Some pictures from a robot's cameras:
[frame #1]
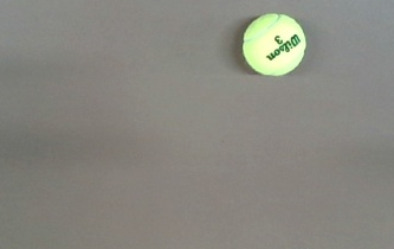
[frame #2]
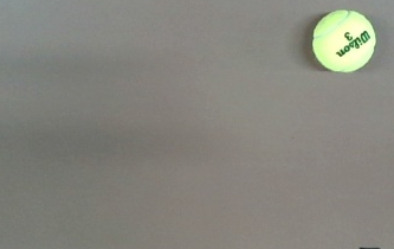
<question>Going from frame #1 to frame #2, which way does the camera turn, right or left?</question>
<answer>left</answer>
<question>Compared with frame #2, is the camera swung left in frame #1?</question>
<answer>no</answer>
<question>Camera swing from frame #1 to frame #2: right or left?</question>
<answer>left</answer>
